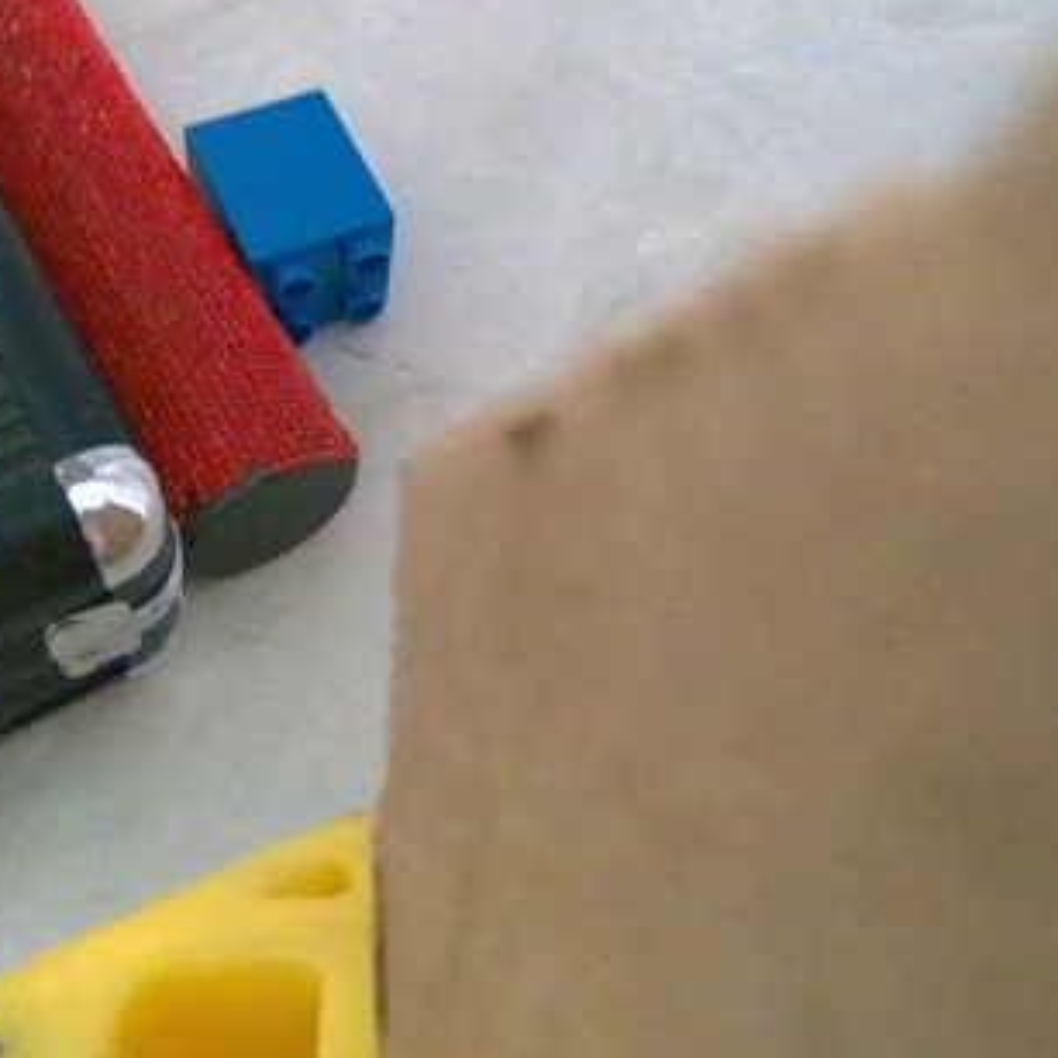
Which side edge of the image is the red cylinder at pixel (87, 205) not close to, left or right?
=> right
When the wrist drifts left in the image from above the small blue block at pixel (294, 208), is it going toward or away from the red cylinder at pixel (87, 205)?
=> toward
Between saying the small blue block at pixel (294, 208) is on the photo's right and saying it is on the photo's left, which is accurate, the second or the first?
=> the second
